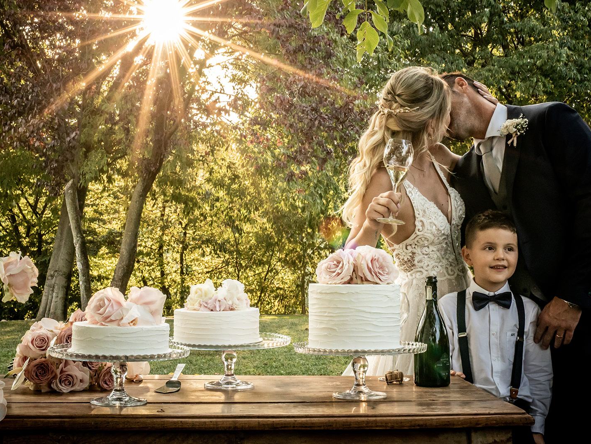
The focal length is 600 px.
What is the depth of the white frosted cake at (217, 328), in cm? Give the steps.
Endpoints: (174, 327), (259, 326)
Actual span ~ 33.7 cm
Apparent span = sqrt((259 - 174)**2 + (327 - 326)**2) = 85 px
Depth = focal length * actual span / apparent span = 600 * 33.7 / 85 = 237.9 cm
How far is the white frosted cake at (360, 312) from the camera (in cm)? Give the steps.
Endpoints: (309, 314), (400, 314)
Actual span ~ 33.8 cm
Apparent span = 400 - 309 = 91 px
Depth = focal length * actual span / apparent span = 600 * 33.8 / 91 = 222.9 cm
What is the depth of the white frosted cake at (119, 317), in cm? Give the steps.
Endpoints: (73, 325), (168, 324)
Actual span ~ 34.3 cm
Apparent span = sqrt((168 - 73)**2 + (325 - 324)**2) = 95 px
Depth = focal length * actual span / apparent span = 600 * 34.3 / 95 = 216.6 cm
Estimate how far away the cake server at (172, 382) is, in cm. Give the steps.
Endpoints: (184, 364), (159, 392)
Actual span ~ 15.9 cm
Apparent span = sqrt((184 - 159)**2 + (392 - 364)**2) = 38 px
Depth = focal length * actual span / apparent span = 600 * 15.9 / 38 = 251.1 cm
